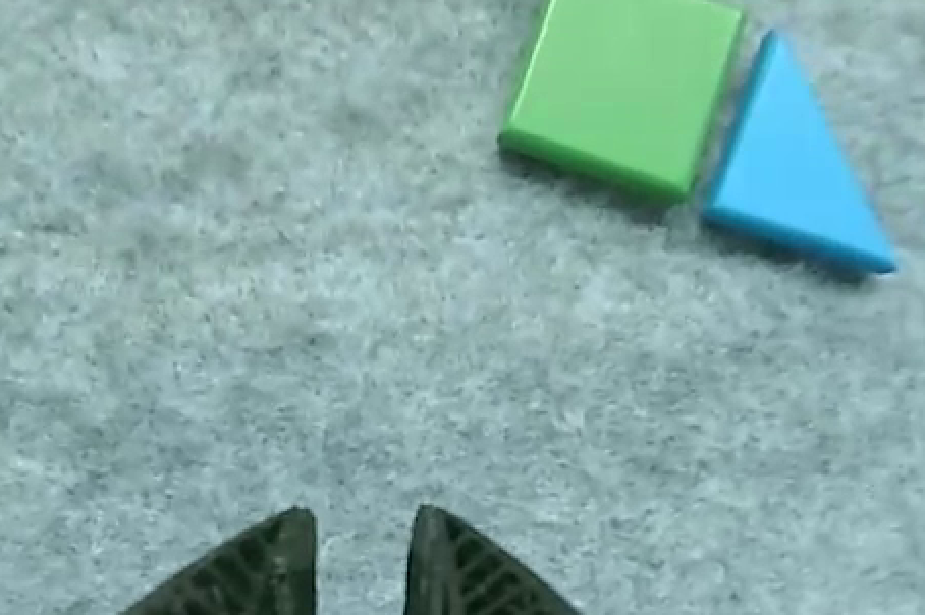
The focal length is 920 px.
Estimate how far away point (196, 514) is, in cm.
16.9
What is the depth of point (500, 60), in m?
0.174
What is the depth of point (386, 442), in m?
0.169
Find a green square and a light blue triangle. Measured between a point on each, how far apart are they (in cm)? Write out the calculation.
Green square: at (630, 56), depth ≈ 16.6 cm
Light blue triangle: at (789, 190), depth ≈ 16.7 cm
Difference across the image ≈ 3.8 cm
Depth difference = 16.7 - 16.6 = 0.1 cm
Straight-line distance = √(difference across the image² + depth difference²) = √(3.8² + 0.1²) = 3.8 cm
